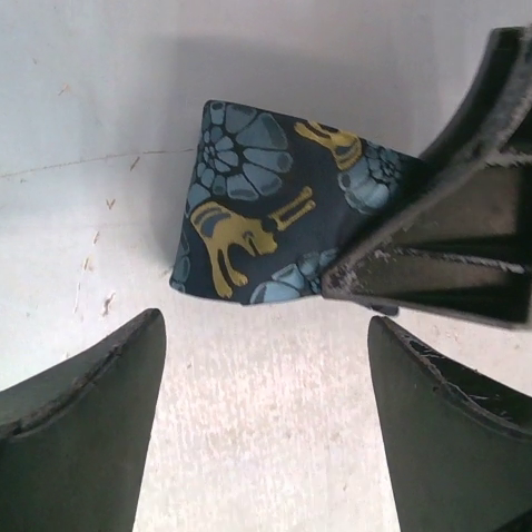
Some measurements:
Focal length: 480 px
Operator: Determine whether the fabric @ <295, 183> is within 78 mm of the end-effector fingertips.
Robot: Yes
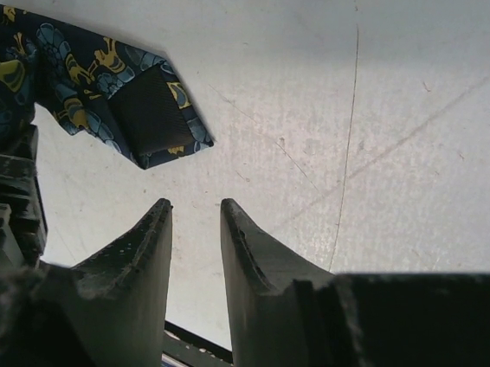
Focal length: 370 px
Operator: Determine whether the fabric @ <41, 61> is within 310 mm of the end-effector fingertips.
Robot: Yes
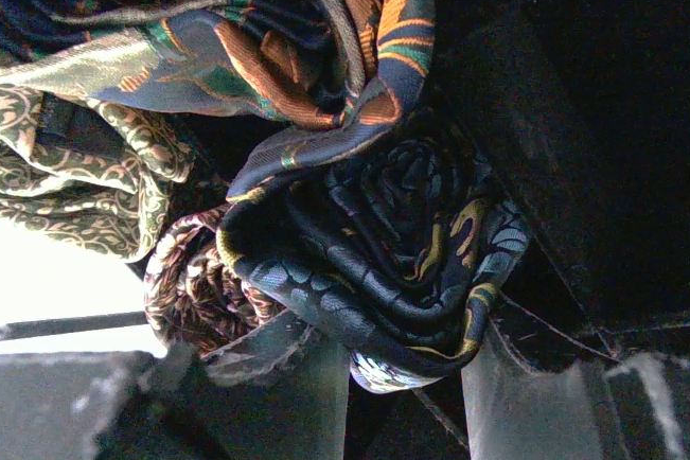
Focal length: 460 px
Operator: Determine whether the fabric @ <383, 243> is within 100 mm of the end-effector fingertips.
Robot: Yes
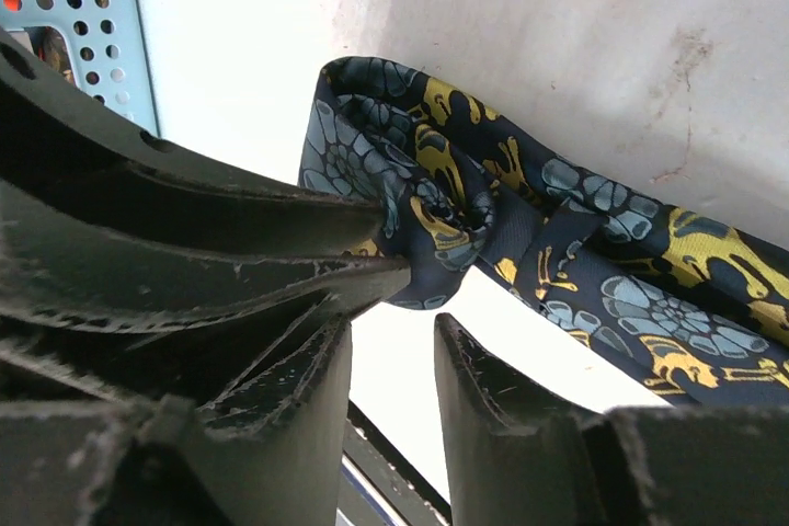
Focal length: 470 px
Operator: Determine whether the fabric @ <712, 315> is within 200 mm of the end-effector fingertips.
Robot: Yes
